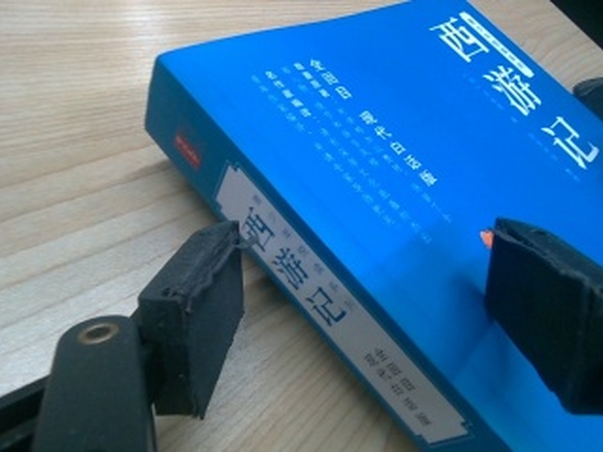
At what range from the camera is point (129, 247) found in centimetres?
12.6

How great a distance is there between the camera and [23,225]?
119 mm

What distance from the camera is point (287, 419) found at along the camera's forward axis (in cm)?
11.6

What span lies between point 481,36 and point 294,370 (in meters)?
0.172

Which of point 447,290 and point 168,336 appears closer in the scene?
point 168,336

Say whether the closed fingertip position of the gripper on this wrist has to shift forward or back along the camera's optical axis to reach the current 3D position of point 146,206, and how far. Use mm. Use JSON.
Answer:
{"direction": "forward", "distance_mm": 22}

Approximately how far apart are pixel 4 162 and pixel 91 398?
0.106 m

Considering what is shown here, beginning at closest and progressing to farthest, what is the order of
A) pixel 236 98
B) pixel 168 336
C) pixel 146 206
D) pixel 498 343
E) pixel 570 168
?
pixel 168 336
pixel 498 343
pixel 236 98
pixel 146 206
pixel 570 168

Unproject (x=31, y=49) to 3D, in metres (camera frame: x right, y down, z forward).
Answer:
(-0.096, -0.063, 0.150)

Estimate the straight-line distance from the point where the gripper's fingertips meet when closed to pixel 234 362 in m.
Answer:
0.048

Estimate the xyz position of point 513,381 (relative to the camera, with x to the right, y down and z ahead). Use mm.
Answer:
(44, 33, 83)

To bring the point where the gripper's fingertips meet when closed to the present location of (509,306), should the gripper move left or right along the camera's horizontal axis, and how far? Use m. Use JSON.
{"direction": "right", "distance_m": 0.027}

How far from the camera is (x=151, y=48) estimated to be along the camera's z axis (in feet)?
0.561

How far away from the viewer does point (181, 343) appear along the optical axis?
6.5 centimetres

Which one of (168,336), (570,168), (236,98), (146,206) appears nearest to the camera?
(168,336)

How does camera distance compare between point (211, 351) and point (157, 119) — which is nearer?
point (211, 351)

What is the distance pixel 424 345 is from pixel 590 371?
0.113 ft

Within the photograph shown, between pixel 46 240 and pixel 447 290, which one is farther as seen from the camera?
pixel 46 240

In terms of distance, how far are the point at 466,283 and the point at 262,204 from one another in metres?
0.053

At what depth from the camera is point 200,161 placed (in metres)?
0.115

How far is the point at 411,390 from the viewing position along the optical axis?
0.097 meters

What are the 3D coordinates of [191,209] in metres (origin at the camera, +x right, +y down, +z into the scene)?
(-0.037, -0.005, 0.140)

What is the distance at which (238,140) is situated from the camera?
4.09 inches

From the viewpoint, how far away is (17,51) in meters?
0.147

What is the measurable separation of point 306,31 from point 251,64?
0.104 feet

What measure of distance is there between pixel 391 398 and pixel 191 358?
5.9 cm

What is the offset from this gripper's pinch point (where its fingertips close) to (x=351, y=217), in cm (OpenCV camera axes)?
(-0.3, -1.0, -0.9)
